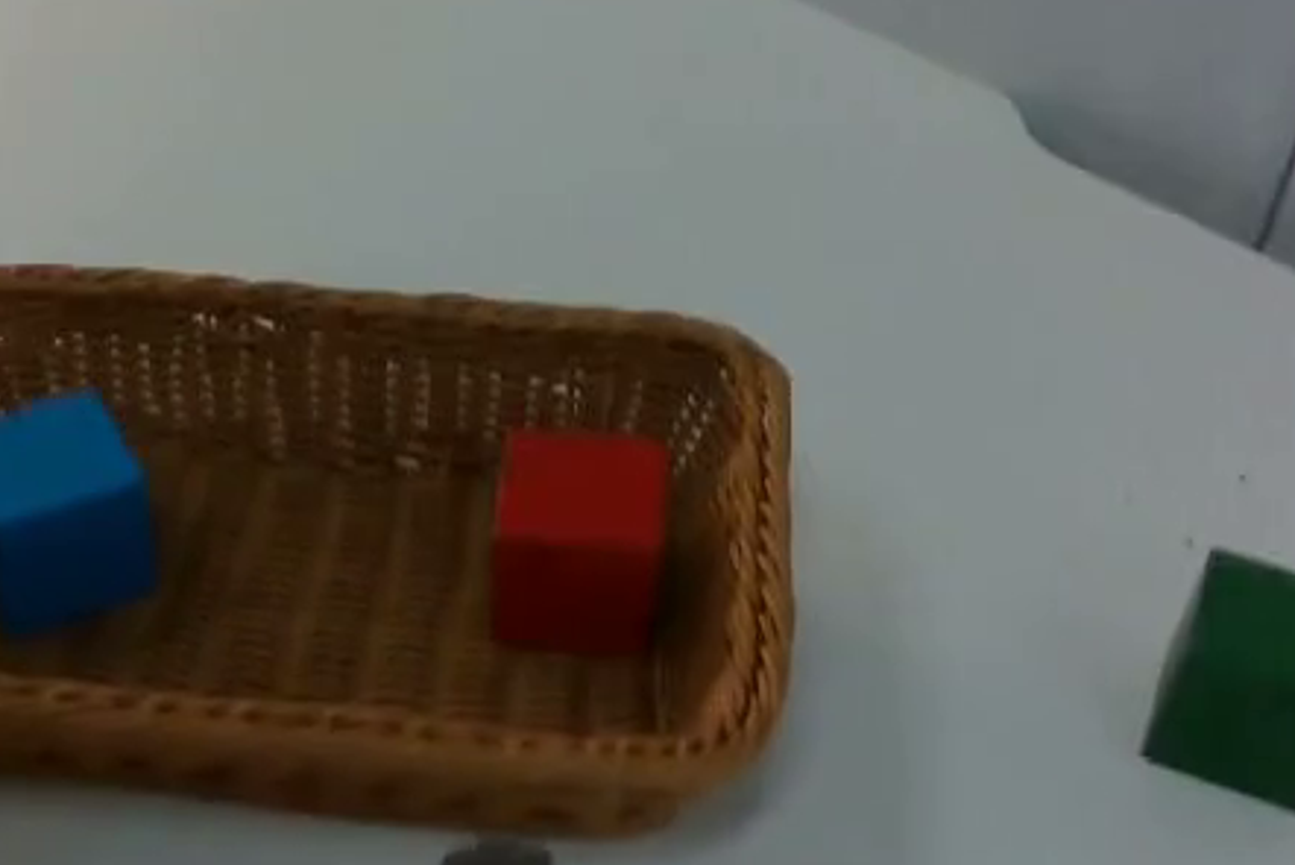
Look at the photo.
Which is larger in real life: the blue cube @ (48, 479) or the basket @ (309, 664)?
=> the basket
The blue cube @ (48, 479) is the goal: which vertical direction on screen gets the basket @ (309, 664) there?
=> up
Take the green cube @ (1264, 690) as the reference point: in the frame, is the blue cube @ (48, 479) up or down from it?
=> up
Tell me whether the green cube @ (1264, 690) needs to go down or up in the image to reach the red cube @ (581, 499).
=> up
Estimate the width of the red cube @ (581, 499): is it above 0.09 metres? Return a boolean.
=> false
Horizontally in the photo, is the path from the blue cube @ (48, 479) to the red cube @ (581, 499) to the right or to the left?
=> right
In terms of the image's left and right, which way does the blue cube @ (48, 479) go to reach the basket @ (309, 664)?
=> right
